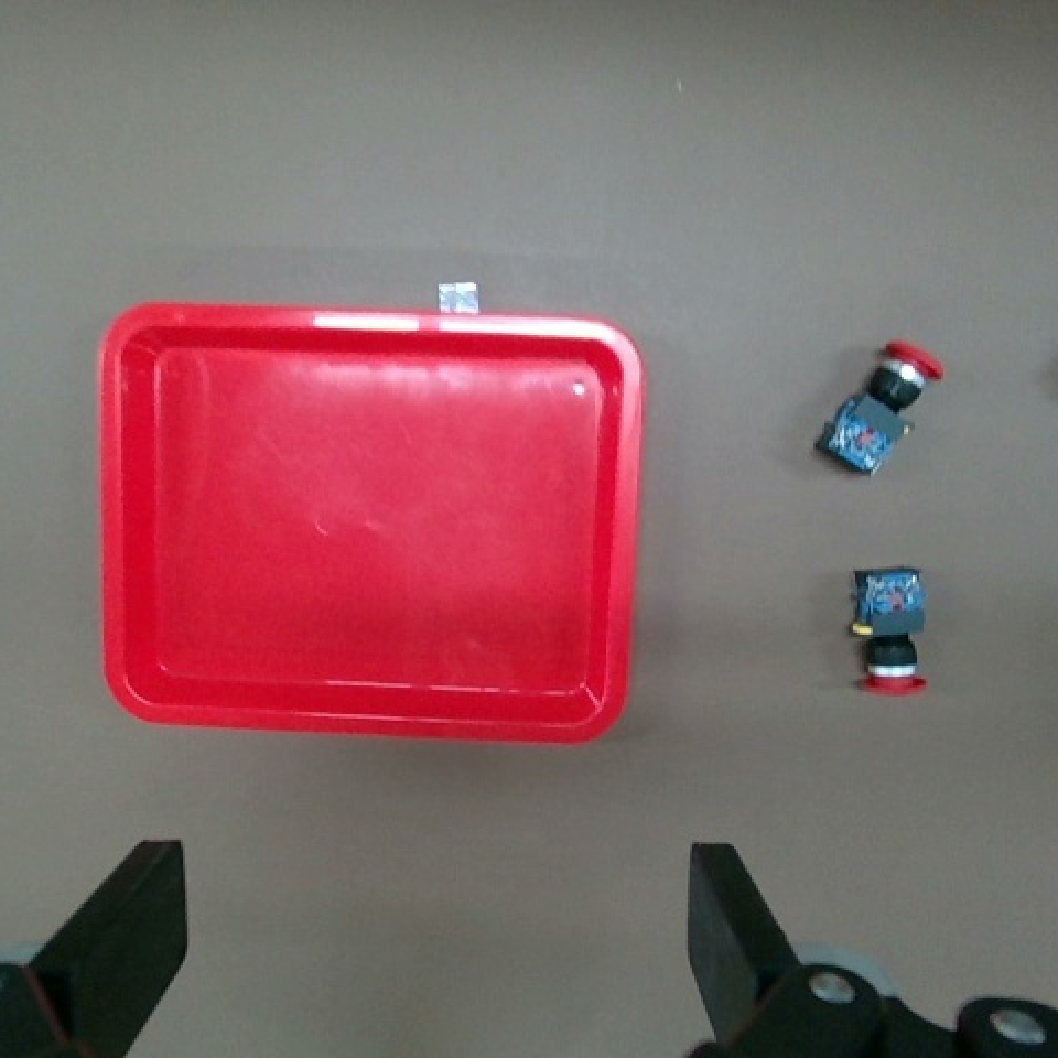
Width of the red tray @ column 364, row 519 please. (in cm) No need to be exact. ~34 centimetres
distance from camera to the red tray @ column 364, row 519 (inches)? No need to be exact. ~22 inches
